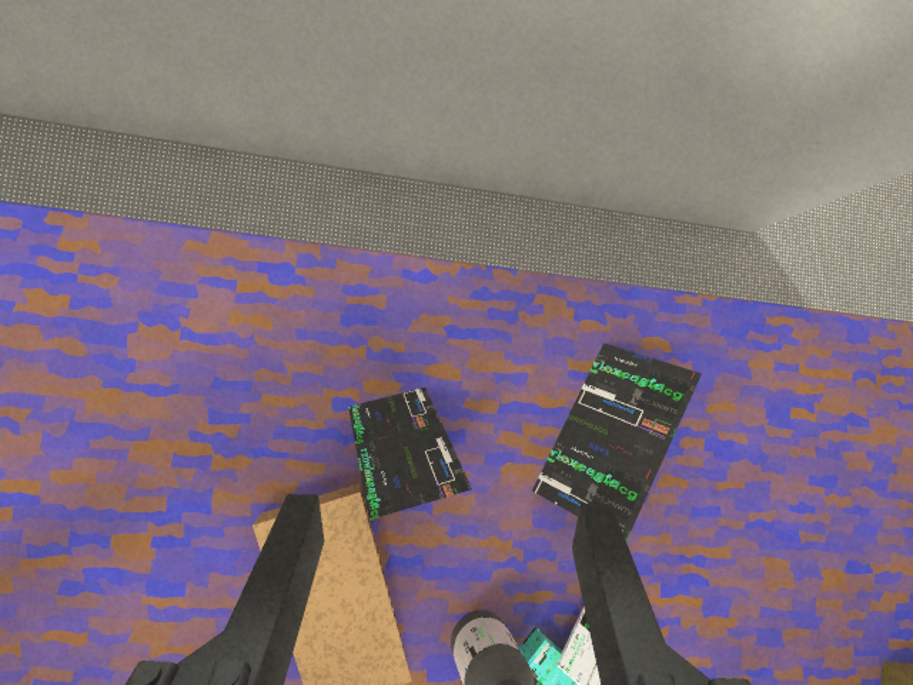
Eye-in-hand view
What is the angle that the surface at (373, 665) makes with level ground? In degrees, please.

12

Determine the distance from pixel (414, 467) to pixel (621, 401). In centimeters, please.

20

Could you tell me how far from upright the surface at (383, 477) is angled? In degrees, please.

29

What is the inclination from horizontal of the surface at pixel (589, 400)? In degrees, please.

47

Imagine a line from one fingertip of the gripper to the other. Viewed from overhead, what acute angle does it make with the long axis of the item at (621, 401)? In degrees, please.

64

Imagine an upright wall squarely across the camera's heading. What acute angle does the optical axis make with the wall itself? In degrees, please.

11

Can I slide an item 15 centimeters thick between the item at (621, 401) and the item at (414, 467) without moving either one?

No.

